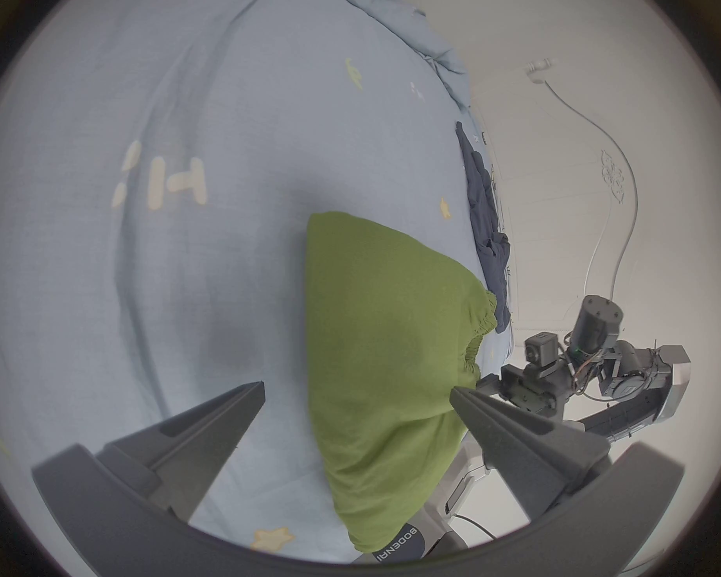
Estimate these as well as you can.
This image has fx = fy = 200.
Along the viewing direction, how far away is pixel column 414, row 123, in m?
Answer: 0.250 m or so.
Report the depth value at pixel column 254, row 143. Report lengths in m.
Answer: It's roughly 0.099 m from the lens.
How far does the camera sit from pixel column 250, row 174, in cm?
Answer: 9.9 cm.
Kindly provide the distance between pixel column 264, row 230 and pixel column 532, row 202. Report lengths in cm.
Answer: They're about 101.4 cm apart.
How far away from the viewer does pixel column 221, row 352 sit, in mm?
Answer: About 87 mm.
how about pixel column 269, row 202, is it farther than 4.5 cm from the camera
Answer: yes
